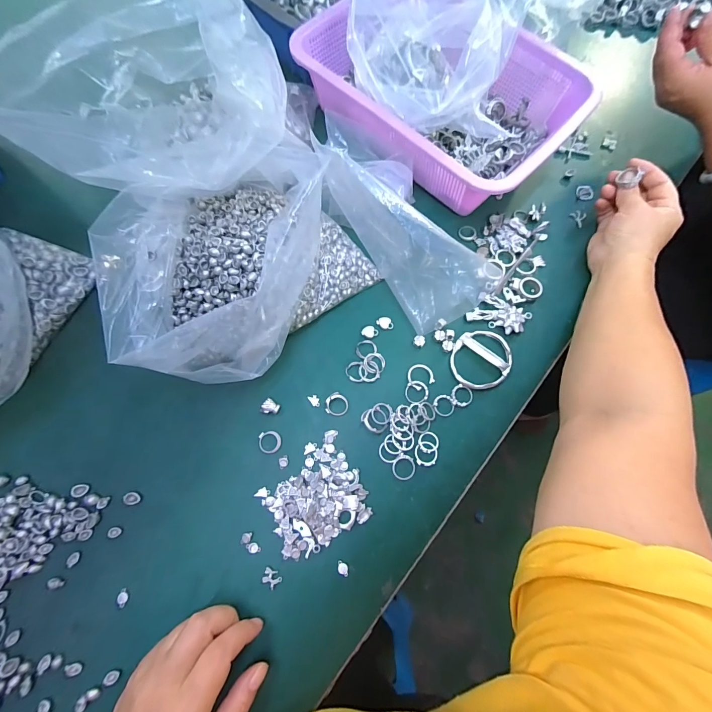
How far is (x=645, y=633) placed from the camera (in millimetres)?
143

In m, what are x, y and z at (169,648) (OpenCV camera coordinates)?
(-0.133, 0.209, 0.243)

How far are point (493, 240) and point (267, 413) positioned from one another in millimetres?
318

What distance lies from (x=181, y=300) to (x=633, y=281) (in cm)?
42.3

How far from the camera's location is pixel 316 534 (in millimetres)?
300

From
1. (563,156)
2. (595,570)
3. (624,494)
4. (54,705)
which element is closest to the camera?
(595,570)

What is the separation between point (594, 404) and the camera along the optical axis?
0.869ft

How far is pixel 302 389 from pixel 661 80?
52.5cm

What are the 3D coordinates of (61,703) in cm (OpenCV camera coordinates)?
(-22.6, 26.7, 26.2)

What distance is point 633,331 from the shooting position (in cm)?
28.8

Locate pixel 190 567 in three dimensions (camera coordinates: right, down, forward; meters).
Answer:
(-0.143, 0.182, 0.294)

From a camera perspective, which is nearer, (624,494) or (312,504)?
(624,494)

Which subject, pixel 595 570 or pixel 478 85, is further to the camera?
pixel 478 85

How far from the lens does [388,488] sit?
1.034 ft

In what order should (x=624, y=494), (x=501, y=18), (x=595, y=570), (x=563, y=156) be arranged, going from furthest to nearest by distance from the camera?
(x=563, y=156) > (x=501, y=18) > (x=624, y=494) > (x=595, y=570)

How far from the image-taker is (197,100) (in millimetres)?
382

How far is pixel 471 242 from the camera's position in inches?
15.73

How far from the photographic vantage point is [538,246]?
40.2cm

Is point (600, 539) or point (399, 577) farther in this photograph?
point (399, 577)

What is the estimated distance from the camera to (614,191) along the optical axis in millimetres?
375

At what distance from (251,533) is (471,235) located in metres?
0.39

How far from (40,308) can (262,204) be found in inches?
9.40

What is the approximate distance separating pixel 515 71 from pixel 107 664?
2.354 feet
